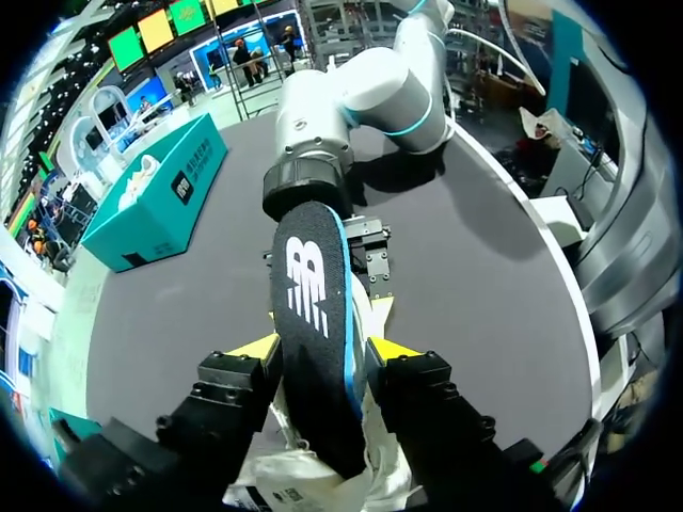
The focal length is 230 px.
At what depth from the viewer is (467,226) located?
0.932 ft

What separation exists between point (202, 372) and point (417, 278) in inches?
9.51

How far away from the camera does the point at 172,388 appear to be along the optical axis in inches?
8.55

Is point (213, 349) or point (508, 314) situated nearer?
point (508, 314)

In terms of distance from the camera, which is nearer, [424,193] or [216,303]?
[216,303]

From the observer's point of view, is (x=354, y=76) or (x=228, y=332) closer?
(x=354, y=76)

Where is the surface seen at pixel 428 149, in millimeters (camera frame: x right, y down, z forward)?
(144, -160, 295)

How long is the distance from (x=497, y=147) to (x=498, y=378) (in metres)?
2.278

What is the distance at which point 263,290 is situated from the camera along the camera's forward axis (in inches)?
11.17

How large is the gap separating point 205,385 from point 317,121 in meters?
0.261

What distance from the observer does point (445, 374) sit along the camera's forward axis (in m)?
0.075

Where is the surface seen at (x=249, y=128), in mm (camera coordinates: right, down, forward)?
(-284, -425, 636)

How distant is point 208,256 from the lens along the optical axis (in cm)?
33.7

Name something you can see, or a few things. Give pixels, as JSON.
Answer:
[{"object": "insole", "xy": [315, 321]}]

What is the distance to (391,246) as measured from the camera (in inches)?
11.32

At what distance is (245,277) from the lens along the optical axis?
0.985 ft

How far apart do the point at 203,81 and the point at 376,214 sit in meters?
7.449

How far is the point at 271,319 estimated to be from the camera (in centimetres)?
25.9
